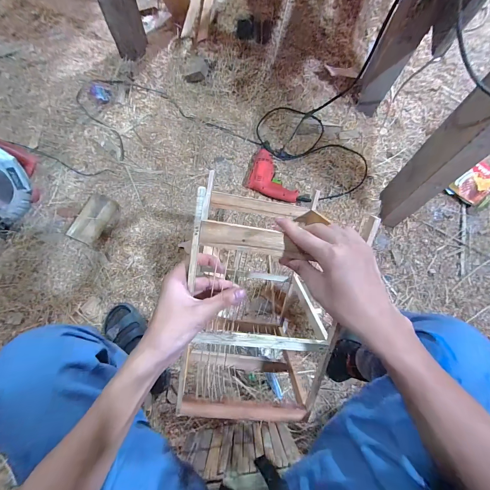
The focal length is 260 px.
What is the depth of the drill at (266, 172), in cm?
91.3
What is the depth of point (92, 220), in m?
0.81
